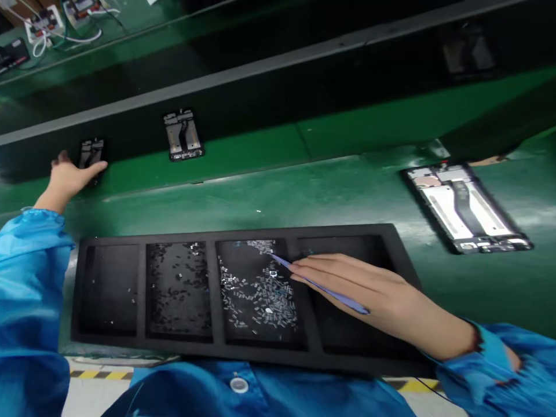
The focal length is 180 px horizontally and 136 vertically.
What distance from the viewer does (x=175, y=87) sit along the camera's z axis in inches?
15.28

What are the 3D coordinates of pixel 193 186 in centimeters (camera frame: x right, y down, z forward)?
(-14.8, -5.7, 32.8)

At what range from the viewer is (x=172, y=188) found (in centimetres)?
32.0

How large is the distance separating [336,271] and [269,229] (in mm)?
100

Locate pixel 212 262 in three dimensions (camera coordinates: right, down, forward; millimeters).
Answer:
(-90, 109, 269)

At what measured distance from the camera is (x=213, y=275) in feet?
0.865

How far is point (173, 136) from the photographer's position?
355 mm

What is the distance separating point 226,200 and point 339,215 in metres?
0.175

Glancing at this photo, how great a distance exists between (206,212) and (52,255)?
269 mm

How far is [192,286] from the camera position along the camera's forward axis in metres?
0.270

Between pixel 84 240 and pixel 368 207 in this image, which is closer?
pixel 84 240

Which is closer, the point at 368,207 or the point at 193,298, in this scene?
the point at 193,298

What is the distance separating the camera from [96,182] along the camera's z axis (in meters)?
0.289

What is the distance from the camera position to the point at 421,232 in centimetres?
39.1

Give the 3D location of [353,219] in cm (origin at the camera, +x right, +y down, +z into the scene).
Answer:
(10.2, 2.3, 36.8)

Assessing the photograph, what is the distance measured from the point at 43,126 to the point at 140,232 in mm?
489

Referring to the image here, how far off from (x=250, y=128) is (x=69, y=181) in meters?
0.382

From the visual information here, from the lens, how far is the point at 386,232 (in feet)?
1.118

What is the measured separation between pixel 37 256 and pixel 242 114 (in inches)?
19.56

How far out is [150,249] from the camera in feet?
0.878
